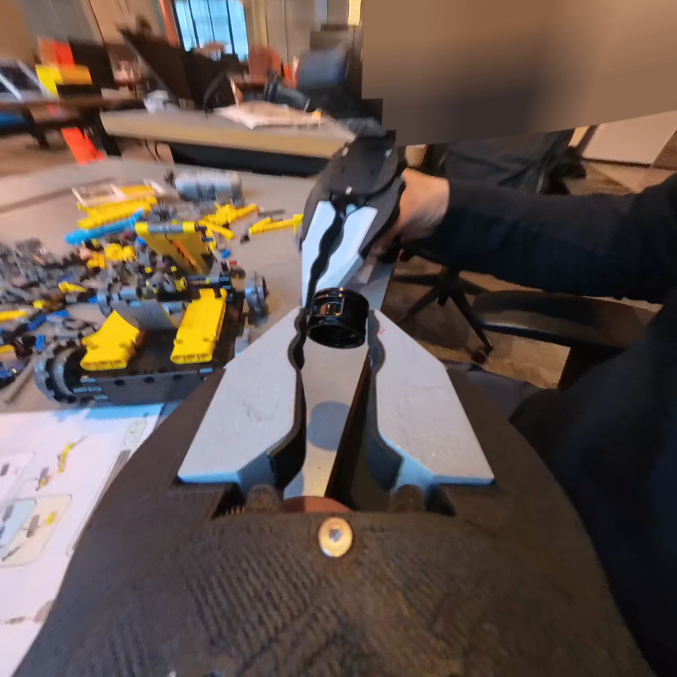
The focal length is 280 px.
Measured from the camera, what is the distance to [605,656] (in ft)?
0.13

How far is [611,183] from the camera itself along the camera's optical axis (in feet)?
11.54

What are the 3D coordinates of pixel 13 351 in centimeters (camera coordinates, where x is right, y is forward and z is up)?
(-23.9, 20.9, -0.9)

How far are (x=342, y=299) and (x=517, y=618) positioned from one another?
4.32 inches

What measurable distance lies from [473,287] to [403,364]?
4.337 ft

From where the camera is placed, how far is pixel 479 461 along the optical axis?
6.6 cm

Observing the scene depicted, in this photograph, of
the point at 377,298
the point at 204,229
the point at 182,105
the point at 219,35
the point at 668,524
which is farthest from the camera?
the point at 219,35

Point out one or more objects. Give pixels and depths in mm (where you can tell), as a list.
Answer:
- office chair [466, 315]
- open instruction booklet [55, 494]: 145 mm
- vehicle [165, 311]

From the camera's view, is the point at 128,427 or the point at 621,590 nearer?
the point at 621,590

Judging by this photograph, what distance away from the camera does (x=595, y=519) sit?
14.1 cm

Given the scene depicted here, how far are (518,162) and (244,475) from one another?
1039mm

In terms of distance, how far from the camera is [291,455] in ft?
0.23

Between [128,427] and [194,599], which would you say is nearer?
[194,599]

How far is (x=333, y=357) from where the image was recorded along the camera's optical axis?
0.23 m

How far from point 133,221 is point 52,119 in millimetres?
2038

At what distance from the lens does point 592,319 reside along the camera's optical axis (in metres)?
0.33

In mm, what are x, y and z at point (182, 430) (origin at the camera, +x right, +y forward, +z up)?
(-40, 73, -24)

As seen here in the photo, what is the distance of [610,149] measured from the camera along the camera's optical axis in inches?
162.32
